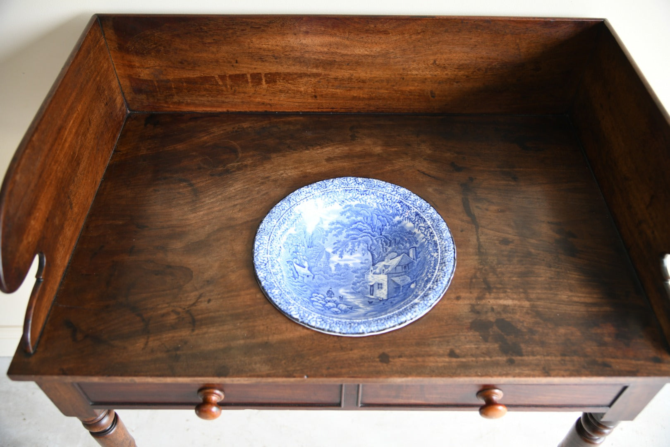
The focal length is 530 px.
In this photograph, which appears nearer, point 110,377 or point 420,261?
point 110,377

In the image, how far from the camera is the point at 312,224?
101cm

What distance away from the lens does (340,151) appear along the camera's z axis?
109 cm

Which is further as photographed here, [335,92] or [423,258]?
[335,92]

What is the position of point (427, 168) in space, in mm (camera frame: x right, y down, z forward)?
(186, -111, 1056)

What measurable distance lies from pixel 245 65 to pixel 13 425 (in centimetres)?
124

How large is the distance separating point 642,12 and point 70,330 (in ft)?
4.01

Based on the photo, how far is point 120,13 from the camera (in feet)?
3.54

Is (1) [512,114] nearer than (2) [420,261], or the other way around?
(2) [420,261]

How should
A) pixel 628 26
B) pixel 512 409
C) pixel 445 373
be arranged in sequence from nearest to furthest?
pixel 445 373
pixel 512 409
pixel 628 26

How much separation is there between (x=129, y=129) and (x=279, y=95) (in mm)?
335

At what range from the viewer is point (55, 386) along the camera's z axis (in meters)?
0.82

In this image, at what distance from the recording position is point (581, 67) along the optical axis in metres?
1.11

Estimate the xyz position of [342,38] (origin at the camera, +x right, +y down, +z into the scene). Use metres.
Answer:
(0.01, -0.38, 1.08)

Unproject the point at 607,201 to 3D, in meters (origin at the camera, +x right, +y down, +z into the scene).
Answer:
(0.52, -0.04, 1.00)

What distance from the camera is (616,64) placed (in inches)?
39.4

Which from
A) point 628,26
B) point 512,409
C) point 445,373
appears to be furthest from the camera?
point 628,26

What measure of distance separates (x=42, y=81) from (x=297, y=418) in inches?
42.8

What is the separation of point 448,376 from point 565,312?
0.23 metres

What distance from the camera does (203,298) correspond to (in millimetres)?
862

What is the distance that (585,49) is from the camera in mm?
1089

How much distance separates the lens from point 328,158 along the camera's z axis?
42.3 inches

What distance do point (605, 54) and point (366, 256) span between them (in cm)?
62
